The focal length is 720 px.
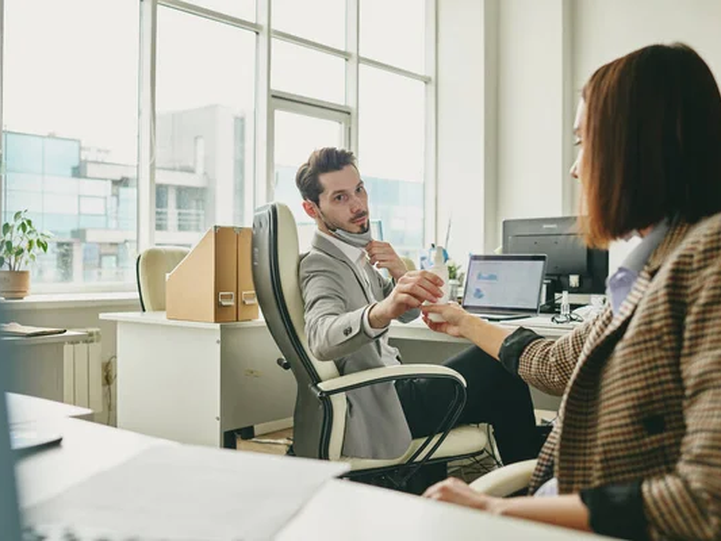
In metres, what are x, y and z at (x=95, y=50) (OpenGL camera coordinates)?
(-1.57, 1.30, -4.25)

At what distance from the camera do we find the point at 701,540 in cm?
68

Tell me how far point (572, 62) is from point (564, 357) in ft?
18.9

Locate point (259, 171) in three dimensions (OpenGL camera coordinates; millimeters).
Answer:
(-737, 722, -5239)

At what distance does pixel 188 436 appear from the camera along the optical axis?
266 cm

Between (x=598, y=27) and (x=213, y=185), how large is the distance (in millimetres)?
3718

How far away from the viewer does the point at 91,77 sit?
4.22 meters

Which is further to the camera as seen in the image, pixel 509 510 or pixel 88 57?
pixel 88 57

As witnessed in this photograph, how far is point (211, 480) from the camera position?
68 centimetres

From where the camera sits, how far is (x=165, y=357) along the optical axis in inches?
107

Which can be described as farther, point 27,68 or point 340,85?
point 340,85

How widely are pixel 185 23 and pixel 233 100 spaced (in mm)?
608

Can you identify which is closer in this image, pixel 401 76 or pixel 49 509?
pixel 49 509

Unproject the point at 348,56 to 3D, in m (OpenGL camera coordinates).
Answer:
(-0.10, 1.81, -6.09)

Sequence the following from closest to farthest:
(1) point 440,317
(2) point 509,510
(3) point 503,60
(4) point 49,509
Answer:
(4) point 49,509
(2) point 509,510
(1) point 440,317
(3) point 503,60

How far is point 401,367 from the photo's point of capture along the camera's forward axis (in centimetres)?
186

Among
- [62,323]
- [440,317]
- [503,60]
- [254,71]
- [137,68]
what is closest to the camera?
[440,317]

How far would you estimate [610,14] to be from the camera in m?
6.27

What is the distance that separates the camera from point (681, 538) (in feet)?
2.32

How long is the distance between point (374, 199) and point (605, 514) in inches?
221

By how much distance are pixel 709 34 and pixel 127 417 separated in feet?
17.3

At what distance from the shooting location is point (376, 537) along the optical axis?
21.4 inches

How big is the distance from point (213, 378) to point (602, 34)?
519cm
